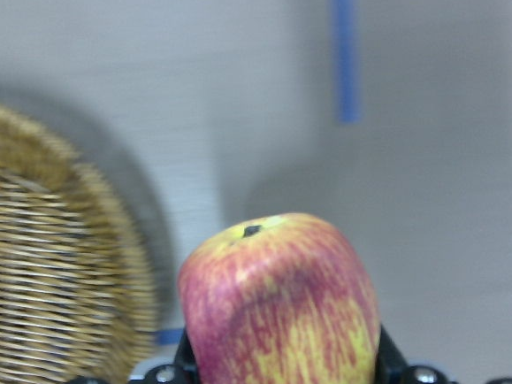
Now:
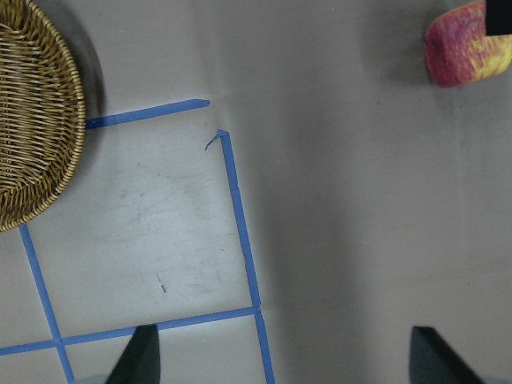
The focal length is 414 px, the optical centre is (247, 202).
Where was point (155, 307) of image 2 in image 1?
out of view
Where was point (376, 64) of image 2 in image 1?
out of view
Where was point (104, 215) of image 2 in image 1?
out of view
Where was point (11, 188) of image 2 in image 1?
out of view
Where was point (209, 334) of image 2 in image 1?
out of view
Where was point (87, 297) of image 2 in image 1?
out of view
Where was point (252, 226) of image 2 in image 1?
out of view
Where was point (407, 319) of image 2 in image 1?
out of view
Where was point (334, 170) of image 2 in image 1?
out of view
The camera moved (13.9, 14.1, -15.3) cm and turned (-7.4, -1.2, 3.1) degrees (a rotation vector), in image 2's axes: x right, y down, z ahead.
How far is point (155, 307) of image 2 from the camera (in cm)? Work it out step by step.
In image 1: out of view, so can't triangulate
Depth by eye: about 47.7 cm
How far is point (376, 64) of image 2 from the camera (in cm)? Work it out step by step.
In image 1: out of view, so can't triangulate
Depth by eye: about 41.1 cm
